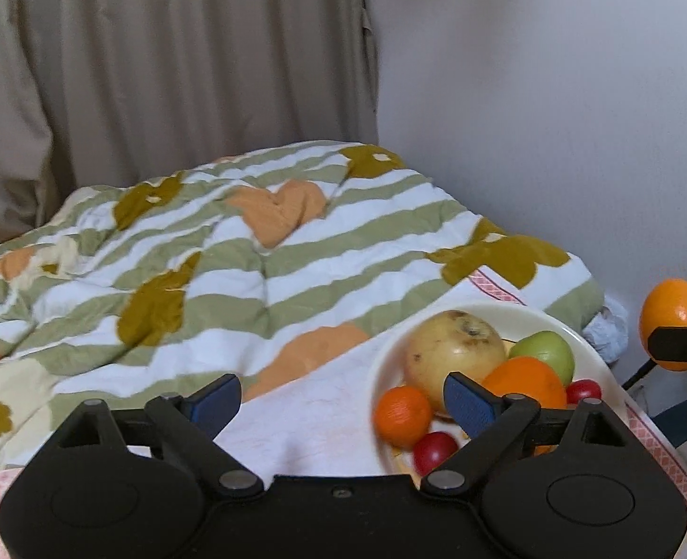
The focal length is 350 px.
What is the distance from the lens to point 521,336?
26.6 cm

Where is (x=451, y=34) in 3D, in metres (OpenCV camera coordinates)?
(0.287, -0.657, 0.743)

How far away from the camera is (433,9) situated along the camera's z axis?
0.743 metres

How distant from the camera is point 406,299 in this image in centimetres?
51.0

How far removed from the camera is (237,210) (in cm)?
70.7

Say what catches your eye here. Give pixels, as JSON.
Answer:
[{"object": "round cream shallow bowl", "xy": [571, 336]}]

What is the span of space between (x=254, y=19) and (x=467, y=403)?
4.039 ft

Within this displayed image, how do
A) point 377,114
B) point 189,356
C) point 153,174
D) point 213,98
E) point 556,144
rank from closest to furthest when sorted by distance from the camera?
1. point 189,356
2. point 556,144
3. point 213,98
4. point 153,174
5. point 377,114

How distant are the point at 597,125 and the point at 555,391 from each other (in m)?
0.659

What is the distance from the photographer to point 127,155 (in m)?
0.997

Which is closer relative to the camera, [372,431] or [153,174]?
[372,431]

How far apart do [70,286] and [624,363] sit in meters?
1.250

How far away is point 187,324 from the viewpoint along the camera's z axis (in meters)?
0.485

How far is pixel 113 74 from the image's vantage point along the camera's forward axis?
79.1cm

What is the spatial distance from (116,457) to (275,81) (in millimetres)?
1283

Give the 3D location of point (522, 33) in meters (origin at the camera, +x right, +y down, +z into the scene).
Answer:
(0.398, -0.558, 0.572)

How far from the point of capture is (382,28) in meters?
0.949

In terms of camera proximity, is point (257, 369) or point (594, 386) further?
point (257, 369)
